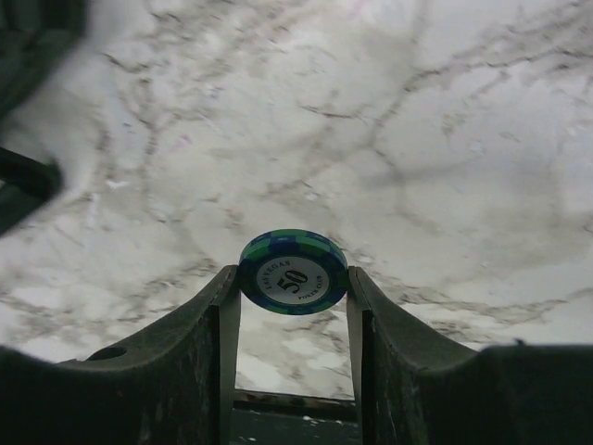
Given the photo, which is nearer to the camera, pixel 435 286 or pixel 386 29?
pixel 386 29

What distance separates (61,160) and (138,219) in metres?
0.063

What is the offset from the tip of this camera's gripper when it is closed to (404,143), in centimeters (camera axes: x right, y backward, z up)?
(4.9, -3.2, 5.6)

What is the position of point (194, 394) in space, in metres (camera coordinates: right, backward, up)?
(-0.023, -0.089, -0.038)

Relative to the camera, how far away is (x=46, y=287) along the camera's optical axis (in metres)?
0.344

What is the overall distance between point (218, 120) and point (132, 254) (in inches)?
5.06

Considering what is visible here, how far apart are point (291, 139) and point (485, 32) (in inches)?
3.76

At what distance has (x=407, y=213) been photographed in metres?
0.196

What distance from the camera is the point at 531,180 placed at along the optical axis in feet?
0.551

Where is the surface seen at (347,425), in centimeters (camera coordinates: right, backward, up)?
(3.7, -28.6, -14.6)

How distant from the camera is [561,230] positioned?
0.566 feet

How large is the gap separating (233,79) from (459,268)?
145 mm

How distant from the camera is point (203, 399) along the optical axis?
96 mm

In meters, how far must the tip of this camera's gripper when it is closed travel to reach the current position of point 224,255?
0.113

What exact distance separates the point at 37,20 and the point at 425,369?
0.689 feet

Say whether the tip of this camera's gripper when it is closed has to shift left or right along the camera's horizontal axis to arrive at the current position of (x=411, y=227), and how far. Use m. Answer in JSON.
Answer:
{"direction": "right", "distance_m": 0.057}

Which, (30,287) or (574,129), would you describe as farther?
(30,287)

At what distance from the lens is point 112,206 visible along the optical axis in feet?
0.883

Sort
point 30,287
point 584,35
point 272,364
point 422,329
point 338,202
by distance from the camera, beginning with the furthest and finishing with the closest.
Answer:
point 30,287, point 272,364, point 338,202, point 584,35, point 422,329

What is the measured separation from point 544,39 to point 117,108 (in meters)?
0.212

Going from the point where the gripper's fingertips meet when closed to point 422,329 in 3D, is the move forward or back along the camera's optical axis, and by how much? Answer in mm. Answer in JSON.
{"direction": "back", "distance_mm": 63}

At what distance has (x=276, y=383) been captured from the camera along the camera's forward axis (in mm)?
293

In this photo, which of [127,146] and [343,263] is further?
[127,146]

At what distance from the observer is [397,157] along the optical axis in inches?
7.27

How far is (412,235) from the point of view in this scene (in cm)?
20.0

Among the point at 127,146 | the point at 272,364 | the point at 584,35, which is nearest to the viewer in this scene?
the point at 584,35

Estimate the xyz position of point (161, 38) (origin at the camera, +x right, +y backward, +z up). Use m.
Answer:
(-0.066, -0.201, 0.091)
